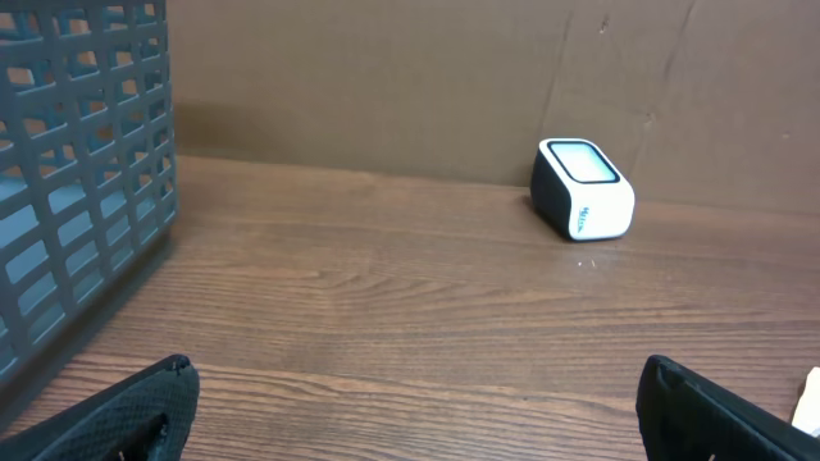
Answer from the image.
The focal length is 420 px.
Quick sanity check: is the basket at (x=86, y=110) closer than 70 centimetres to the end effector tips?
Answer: Yep
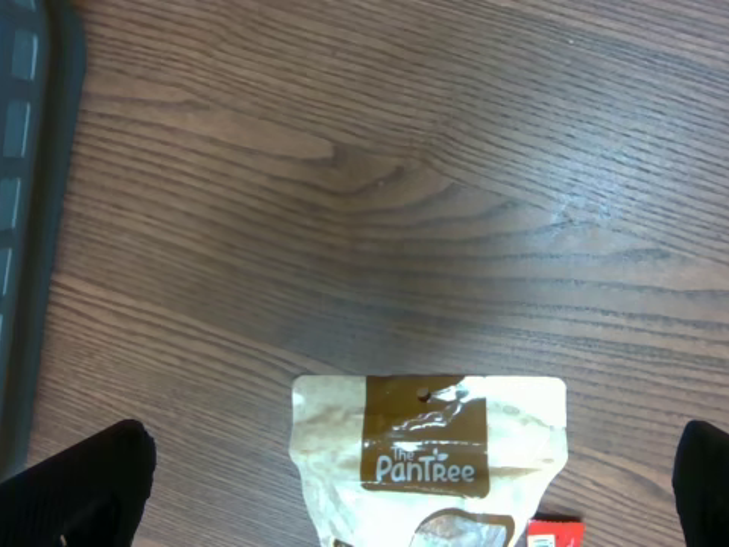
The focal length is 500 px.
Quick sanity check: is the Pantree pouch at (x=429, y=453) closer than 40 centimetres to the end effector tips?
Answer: Yep
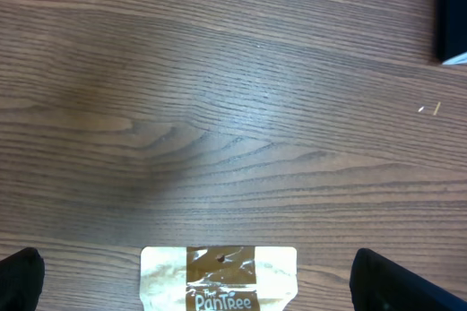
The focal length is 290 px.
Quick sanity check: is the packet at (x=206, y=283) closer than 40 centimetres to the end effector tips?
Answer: Yep
